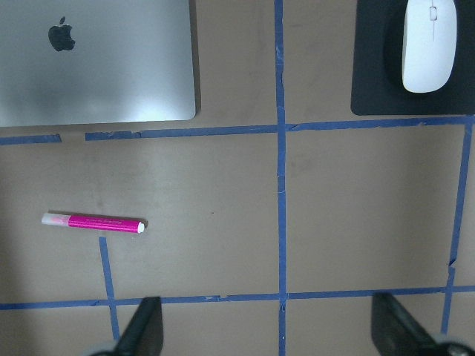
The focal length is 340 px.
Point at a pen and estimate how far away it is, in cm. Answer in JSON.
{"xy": [94, 222], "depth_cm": 45.2}
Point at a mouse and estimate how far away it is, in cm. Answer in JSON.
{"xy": [429, 44], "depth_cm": 38.9}
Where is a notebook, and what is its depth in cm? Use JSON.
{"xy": [96, 67], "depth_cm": 41.0}
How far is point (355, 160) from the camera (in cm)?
44.5
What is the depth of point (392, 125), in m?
0.434
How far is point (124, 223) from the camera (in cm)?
45.5
